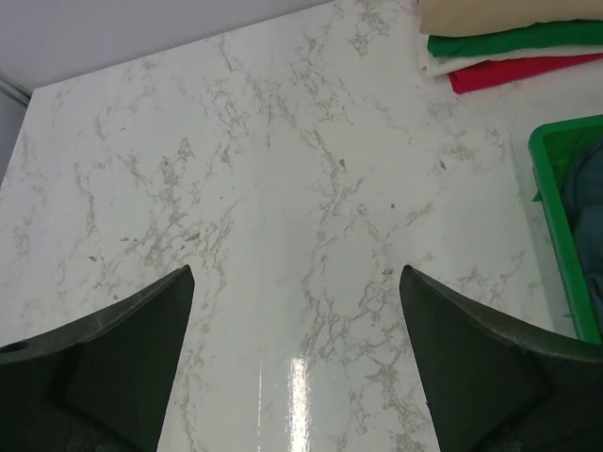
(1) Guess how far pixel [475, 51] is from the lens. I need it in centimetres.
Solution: 42.5
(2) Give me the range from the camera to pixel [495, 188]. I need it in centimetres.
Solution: 42.5
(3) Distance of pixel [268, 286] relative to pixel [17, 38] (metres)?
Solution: 0.703
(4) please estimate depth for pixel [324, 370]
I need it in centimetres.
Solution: 41.5
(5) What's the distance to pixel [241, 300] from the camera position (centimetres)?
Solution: 47.7
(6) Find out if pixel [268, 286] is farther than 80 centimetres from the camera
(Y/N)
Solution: N
